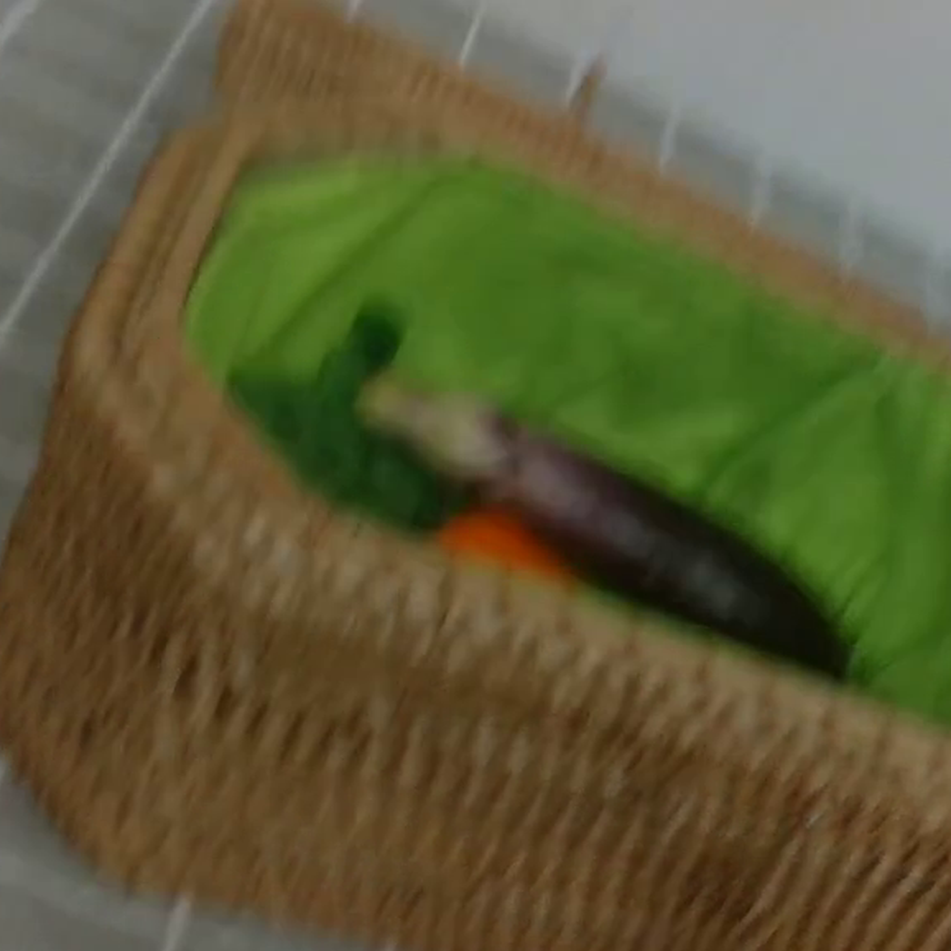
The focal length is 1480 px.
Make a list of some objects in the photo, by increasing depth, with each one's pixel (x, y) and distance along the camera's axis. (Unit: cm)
- green vegetable: [315, 423]; 36.1 cm
- orange fruit: [484, 535]; 37.3 cm
- purple eggplant: [627, 537]; 38.7 cm

